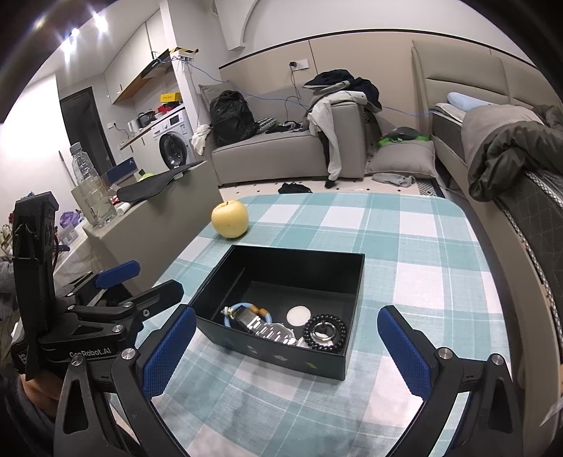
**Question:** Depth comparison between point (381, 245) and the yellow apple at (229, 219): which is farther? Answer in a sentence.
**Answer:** Out of point (381, 245) and the yellow apple at (229, 219), the one further from the camera is the yellow apple at (229, 219).

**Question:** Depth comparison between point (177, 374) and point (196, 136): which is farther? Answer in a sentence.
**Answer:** Out of point (177, 374) and point (196, 136), the one further from the camera is point (196, 136).

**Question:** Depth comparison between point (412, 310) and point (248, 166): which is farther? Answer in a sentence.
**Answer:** Out of point (412, 310) and point (248, 166), the one further from the camera is point (248, 166).

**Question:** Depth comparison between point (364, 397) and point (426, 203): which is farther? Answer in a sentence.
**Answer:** Out of point (364, 397) and point (426, 203), the one further from the camera is point (426, 203).

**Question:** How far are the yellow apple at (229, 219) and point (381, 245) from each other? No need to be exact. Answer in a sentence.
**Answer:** The straight-line distance between the yellow apple at (229, 219) and point (381, 245) is 27 centimeters.

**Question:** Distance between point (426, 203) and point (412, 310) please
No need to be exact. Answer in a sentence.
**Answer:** Measured in 3D, the distance from point (426, 203) to point (412, 310) is 28 centimeters.

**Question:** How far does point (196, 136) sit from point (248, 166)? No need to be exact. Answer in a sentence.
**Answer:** The direct distance between point (248, 166) and point (196, 136) works out to 53 centimeters.

